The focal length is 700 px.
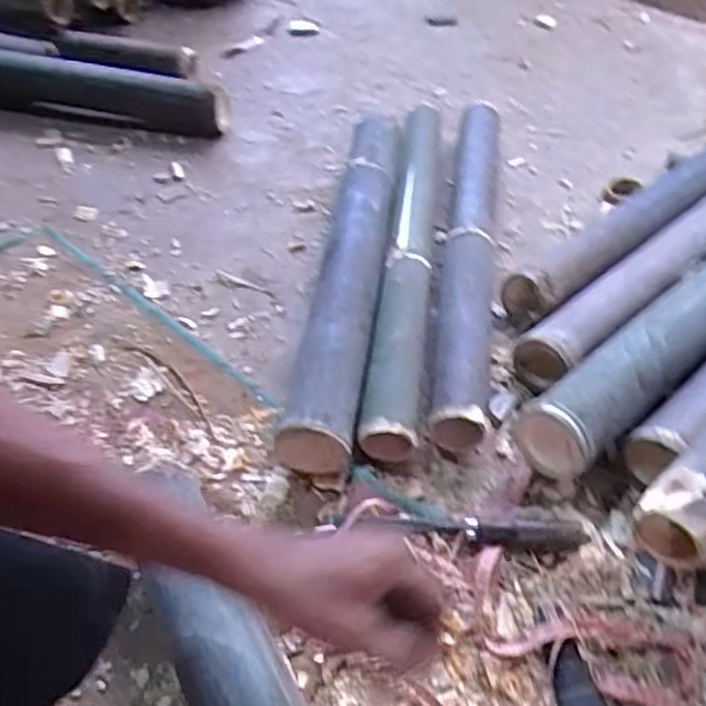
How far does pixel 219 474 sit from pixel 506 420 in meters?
0.311

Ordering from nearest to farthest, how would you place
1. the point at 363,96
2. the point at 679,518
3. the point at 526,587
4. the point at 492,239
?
1. the point at 679,518
2. the point at 526,587
3. the point at 492,239
4. the point at 363,96

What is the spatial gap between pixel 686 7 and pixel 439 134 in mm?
1369

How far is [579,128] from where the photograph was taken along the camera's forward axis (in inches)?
44.89

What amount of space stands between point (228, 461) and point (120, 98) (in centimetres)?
68.7

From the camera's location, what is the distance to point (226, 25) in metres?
1.296

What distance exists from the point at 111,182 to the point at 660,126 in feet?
2.864

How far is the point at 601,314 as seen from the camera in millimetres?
792

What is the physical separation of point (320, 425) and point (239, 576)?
0.876ft

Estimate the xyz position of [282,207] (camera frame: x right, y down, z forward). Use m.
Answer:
(-0.102, -0.208, 1.021)

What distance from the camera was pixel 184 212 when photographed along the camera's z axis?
101.5cm

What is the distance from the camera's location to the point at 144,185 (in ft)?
3.393

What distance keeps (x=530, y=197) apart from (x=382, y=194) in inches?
10.19

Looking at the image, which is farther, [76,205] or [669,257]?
[76,205]

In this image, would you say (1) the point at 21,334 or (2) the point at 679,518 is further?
(1) the point at 21,334

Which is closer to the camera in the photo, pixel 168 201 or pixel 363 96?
pixel 168 201

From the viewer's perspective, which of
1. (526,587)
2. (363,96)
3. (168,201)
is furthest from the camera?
(363,96)

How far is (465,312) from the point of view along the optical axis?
0.794m

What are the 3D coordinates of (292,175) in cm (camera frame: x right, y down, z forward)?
(-9.1, -26.7, 107.7)

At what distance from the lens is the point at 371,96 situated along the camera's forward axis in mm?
1212

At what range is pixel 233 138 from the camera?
1.133 metres

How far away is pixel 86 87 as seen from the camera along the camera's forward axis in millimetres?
1108

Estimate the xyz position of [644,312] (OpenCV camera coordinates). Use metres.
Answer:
(0.326, -0.045, 0.782)
